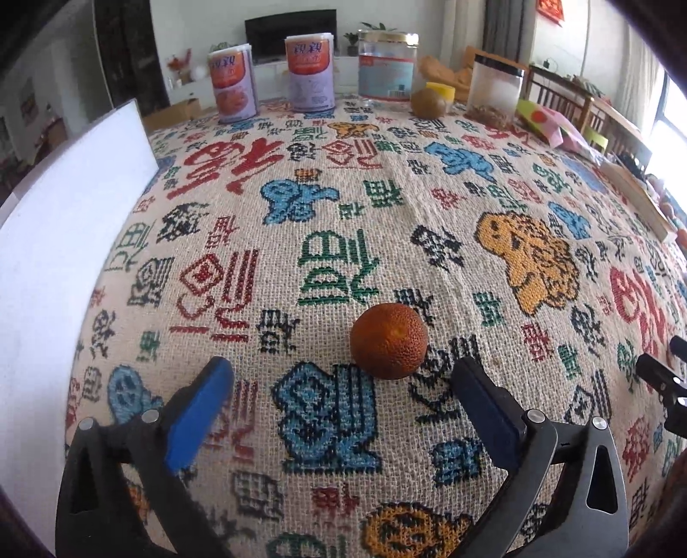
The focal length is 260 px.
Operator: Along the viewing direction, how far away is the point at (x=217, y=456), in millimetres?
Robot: 87 millimetres
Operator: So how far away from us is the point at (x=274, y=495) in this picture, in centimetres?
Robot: 7.9 centimetres
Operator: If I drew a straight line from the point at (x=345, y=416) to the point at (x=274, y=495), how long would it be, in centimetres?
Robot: 4.7 centimetres
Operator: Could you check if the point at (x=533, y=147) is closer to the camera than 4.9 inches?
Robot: no
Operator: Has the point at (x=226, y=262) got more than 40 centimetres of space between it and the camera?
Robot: no
